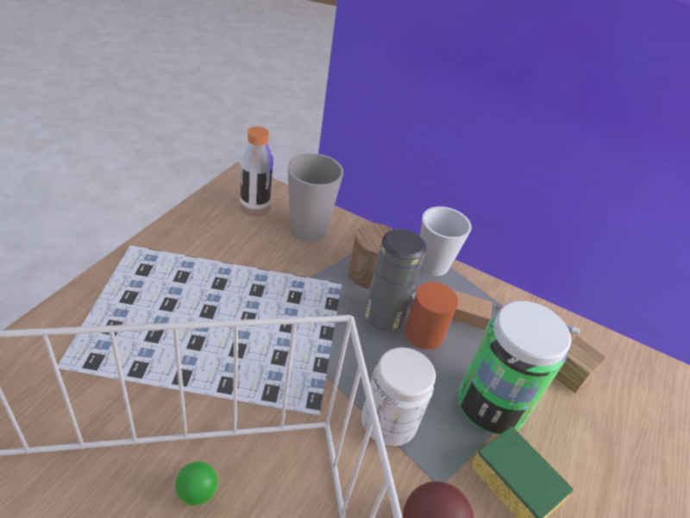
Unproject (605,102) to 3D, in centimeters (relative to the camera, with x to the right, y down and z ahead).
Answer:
(43.1, -25.9, 94.5)

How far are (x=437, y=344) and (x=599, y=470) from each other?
228 mm

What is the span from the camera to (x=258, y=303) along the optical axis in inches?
29.31

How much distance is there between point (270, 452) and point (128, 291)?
28.7cm

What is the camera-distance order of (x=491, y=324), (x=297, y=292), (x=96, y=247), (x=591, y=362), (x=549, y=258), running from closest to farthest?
(x=491, y=324), (x=591, y=362), (x=297, y=292), (x=549, y=258), (x=96, y=247)

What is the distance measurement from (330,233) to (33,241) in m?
1.167

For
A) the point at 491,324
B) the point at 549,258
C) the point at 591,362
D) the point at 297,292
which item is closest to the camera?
the point at 491,324

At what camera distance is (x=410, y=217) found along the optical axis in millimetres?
1274

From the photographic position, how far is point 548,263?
117.0 centimetres

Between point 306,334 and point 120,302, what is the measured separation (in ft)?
0.774

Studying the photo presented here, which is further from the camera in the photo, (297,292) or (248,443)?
(297,292)

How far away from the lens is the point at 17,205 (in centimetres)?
174.3

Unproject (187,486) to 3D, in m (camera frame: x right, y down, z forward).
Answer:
(-0.145, 0.209, 0.525)

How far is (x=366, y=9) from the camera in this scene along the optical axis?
105.4cm

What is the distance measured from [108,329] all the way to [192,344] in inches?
8.95

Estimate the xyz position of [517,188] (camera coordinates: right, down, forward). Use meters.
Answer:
(0.334, -0.136, 1.109)

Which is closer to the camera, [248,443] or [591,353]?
[248,443]

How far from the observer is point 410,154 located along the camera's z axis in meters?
1.183

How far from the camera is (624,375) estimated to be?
743 millimetres

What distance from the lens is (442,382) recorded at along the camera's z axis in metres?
0.693

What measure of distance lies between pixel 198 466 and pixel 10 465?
0.186 meters

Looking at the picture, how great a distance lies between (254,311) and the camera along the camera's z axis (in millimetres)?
734

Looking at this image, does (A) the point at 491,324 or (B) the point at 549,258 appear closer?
(A) the point at 491,324
